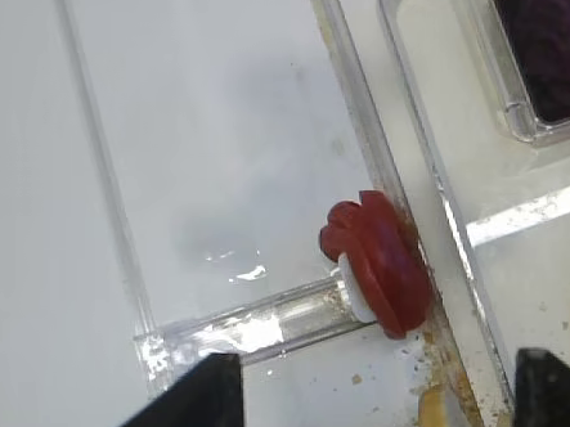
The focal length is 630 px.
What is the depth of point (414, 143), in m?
0.39
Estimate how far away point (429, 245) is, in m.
0.38
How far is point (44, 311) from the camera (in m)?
0.39
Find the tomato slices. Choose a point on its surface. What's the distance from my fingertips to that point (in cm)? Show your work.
Where the fingertips would meet: at (379, 394), depth ~ 12.1 cm
Tomato slices: at (380, 264), depth ~ 32.6 cm
Forward = object depth - fingertip depth = 32.6 - 12.1 = 20.5 cm
Right of the fingertips ~ 0.2 cm
Down from the fingertips ~ -2.0 cm
Straight-line distance = sqrt(forward**2 + right**2 + down**2) = sqrt(20.5**2 + 0.2**2 + (-2.0)**2) = 20.6 cm
